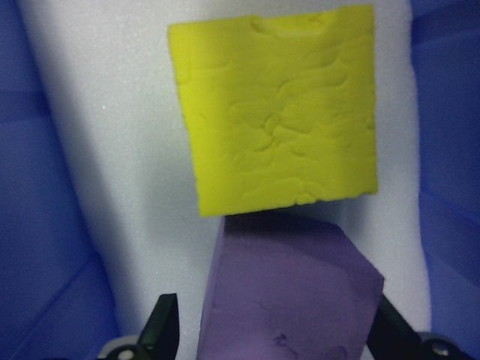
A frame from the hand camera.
**Question:** Give me the width of the yellow block near (277, 134), please. In cm, please.
**Answer:** roughly 5.9 centimetres

**Question:** Estimate the true distance between the purple block near (289, 292) and the yellow block near (277, 134). In cm, please.
**Answer:** roughly 5.4 centimetres

**Question:** Estimate how far from the lens the purple block near (289, 292) is. In cm, please.
**Answer:** roughly 12.0 centimetres

